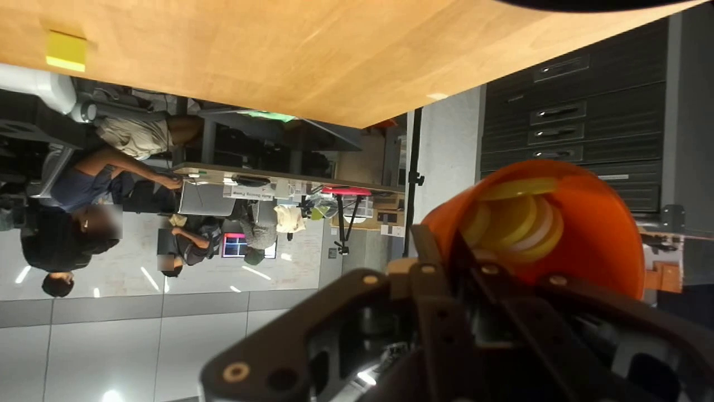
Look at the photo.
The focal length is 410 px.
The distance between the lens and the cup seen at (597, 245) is 18 centimetres.
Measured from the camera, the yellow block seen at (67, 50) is 44 centimetres away.
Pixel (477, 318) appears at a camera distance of 13 centimetres.
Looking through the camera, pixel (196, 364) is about 484 centimetres away.
